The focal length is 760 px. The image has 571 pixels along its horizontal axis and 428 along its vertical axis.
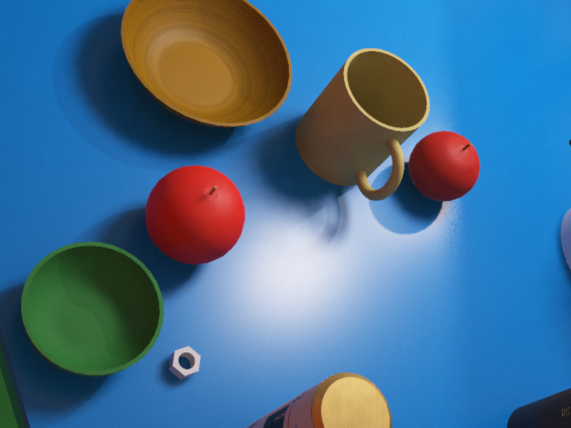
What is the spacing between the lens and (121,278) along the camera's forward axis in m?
0.549

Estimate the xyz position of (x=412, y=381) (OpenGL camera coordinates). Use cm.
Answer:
(10.5, -13.9, -62.8)

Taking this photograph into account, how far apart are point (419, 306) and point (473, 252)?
0.095 meters

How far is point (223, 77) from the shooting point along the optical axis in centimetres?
68.6

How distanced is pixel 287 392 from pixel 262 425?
0.077 m

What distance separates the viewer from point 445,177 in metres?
0.684

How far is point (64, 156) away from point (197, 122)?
107mm

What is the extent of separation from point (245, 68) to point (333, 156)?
12.0cm

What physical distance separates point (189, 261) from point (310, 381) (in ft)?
0.439

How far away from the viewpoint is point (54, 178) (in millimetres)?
577

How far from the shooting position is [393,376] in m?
0.623

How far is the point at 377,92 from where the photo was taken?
0.693 m

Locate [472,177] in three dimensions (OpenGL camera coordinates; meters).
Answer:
(0.171, 0.033, -0.693)

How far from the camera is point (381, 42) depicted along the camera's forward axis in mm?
805

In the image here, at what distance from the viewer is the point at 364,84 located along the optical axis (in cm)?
69.0

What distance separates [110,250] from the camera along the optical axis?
53.8 centimetres

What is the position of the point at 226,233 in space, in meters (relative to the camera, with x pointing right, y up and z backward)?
(-0.043, -0.014, -0.550)

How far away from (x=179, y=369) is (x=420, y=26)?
0.494 meters
